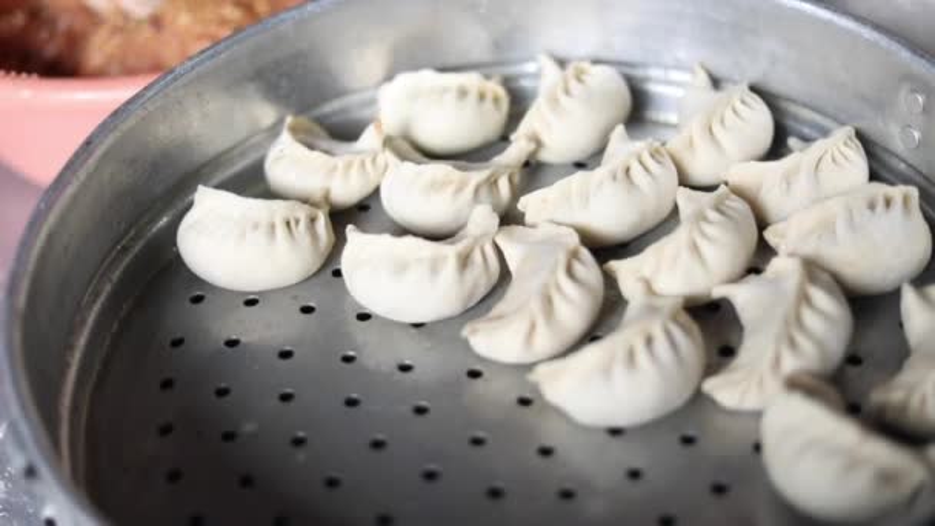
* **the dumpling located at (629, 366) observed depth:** 0.690 m
